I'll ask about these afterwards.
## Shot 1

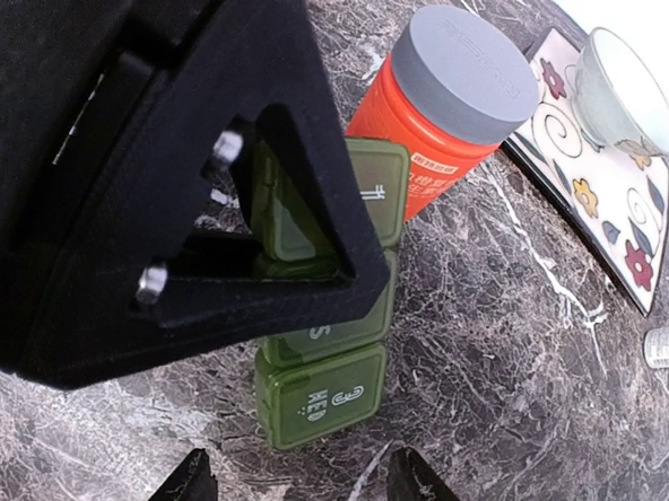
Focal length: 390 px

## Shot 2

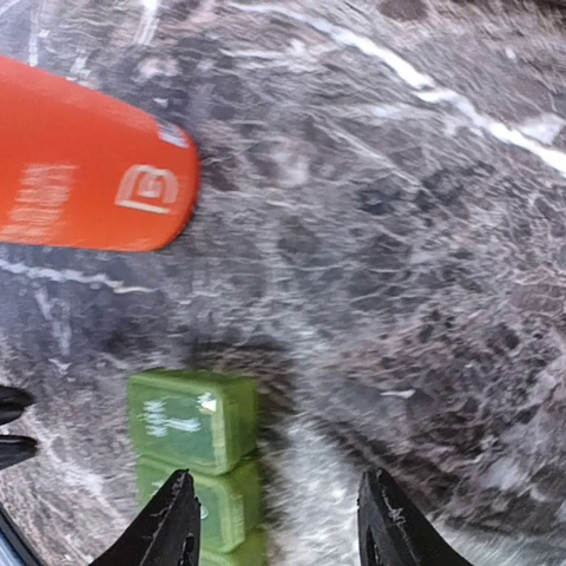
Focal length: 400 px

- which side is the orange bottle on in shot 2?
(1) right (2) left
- 2
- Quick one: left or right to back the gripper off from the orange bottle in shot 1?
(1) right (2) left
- 2
